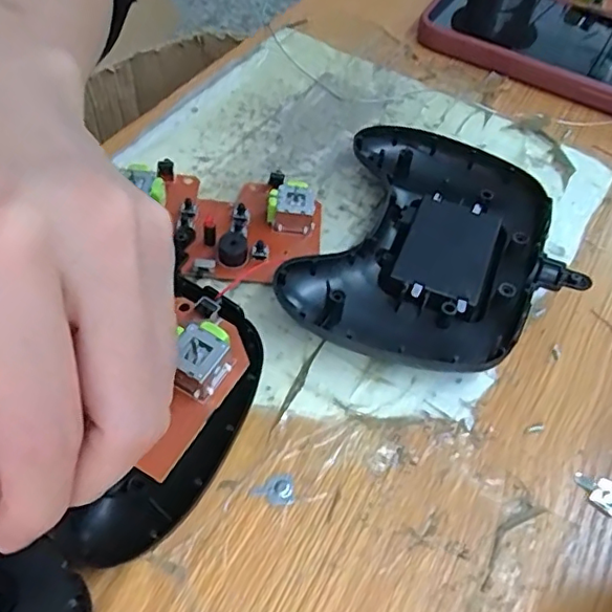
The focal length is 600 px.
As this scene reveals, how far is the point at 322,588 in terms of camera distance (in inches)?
7.12

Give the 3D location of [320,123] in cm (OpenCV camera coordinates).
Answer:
(0.7, -9.4, 31.0)

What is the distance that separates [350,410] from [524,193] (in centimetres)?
12.9

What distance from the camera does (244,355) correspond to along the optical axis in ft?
0.657

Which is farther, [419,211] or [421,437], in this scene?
[419,211]

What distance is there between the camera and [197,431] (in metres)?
0.187

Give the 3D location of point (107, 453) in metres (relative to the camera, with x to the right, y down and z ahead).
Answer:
(-0.044, 0.033, 0.134)

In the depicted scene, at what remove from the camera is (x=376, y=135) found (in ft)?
0.928

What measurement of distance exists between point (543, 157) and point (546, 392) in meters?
0.136

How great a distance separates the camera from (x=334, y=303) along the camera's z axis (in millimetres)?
225

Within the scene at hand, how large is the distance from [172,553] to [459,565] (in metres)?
0.089

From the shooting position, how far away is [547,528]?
19.6 centimetres

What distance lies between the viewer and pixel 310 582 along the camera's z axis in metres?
0.182

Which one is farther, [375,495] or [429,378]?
[429,378]

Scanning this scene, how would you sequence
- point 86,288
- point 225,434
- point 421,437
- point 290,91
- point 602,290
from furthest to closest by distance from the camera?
point 290,91, point 602,290, point 421,437, point 225,434, point 86,288

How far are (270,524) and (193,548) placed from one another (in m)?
0.025

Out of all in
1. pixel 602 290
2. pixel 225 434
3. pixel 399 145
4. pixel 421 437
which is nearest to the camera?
pixel 225 434

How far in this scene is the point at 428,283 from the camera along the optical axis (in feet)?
0.762

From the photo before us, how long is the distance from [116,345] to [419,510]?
117mm

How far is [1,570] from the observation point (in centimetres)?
17.1

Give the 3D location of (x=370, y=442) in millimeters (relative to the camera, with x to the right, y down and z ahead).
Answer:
(22, 47, 209)

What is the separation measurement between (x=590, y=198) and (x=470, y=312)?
0.110m

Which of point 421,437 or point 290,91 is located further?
point 290,91
